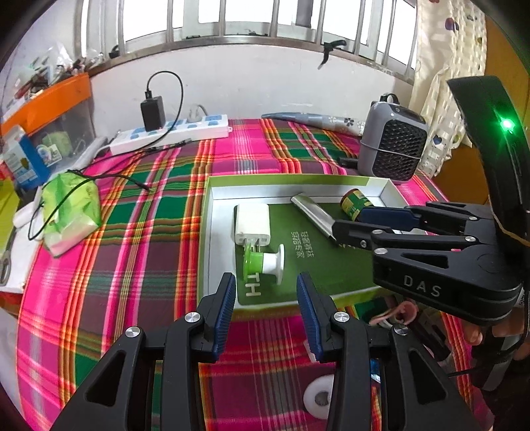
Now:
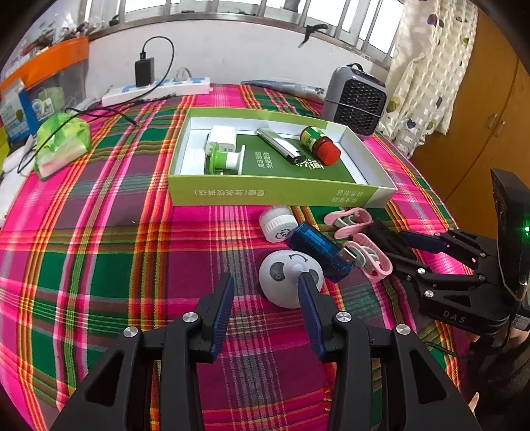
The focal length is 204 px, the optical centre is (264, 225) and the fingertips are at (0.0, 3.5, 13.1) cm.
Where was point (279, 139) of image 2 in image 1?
[316, 207]
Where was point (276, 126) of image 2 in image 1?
[311, 190]
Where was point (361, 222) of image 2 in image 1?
[407, 320]
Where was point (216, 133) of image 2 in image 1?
[245, 214]
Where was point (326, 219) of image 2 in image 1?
[372, 322]
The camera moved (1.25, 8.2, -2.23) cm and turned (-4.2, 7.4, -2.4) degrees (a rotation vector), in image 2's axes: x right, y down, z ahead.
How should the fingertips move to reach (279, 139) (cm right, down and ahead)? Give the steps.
In image 1: (316, 207)
Lens distortion: too large to triangulate
Depth by eye: about 24.7 cm
Right of the camera: about 1.9 cm
Down from the camera: about -11.1 cm
Offset = (right, down, depth) - fingertips = (1.9, -11.1, 24.7) - (0.0, 3.5, 13.1) = (1.9, -14.6, 11.6) cm
Between the fingers? no
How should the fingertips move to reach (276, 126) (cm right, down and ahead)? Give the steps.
In image 1: (311, 190)
Lens distortion: too large to triangulate
Depth by eye: about 26.8 cm
Right of the camera: about 1.7 cm
Down from the camera: about -14.2 cm
Offset = (right, down, depth) - fingertips = (1.7, -14.2, 26.8) - (0.0, 3.5, 13.1) = (1.7, -17.7, 13.7) cm
Between the fingers? no
